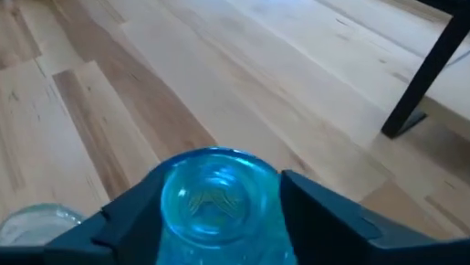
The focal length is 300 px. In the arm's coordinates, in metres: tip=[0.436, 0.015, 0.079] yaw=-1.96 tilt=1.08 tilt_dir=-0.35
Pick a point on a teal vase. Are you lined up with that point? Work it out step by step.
Teal vase: pixel (219, 208)
Spot straight below the gripper: (224, 184)
Gap right in the image ~ -0.003 m
Gap up in the image ~ -0.010 m
Image right, in the arm's axes = (cos(yaw), sin(yaw)) = (cos(-1.96), sin(-1.96)) = (-0.379, -0.925)
Image up, in the arm's axes = (-sin(yaw), cos(yaw)) = (0.925, -0.379)
Move = gap right * image right + gap up * image up = -0.003 * (-0.379, -0.925) + (-0.010) * (0.925, -0.379) = (-0.008, 0.007) m
Goal = tip + move = (0.436, 0.015) + (-0.008, 0.007) = (0.428, 0.022) m
Length of the move = sqrt((-0.008)**2 + 0.007**2) = 0.011 m
Lined up (within 0.02 m)? 0.011 < 0.02, so yes
